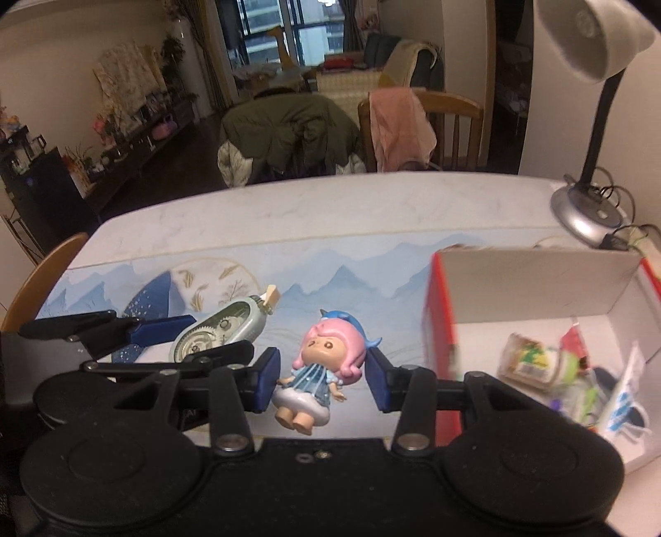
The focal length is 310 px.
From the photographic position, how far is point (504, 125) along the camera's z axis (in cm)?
251.7

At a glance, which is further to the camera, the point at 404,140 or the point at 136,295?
the point at 404,140

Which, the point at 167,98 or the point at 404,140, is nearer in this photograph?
the point at 404,140

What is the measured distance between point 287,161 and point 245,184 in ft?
0.665

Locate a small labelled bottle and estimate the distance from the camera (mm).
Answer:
(533,364), 230 mm

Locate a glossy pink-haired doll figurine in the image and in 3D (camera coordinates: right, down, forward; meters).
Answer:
(326, 355), at (0.001, 0.031, 0.128)

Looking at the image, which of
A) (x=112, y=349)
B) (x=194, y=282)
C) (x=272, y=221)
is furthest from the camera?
(x=272, y=221)

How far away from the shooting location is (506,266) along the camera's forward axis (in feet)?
0.832

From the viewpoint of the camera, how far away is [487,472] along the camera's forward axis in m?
0.043

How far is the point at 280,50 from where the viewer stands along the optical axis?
346.7 cm

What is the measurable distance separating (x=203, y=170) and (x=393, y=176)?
8.090ft

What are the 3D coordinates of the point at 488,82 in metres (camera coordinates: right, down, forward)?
(1.064, -1.297, 1.479)

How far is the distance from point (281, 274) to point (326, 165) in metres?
0.887

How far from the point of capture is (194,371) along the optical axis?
13.2cm

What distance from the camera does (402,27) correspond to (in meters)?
2.065

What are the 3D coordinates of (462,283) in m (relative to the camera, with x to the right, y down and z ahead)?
(0.133, 0.001, 0.276)

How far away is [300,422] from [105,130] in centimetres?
350.5

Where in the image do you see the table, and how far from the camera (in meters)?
(331, 215), 0.490 meters

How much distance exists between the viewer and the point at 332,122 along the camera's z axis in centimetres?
103.1

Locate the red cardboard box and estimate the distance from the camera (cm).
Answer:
(442, 331), 22.1 cm

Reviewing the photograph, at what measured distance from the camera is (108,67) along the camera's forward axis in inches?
81.06
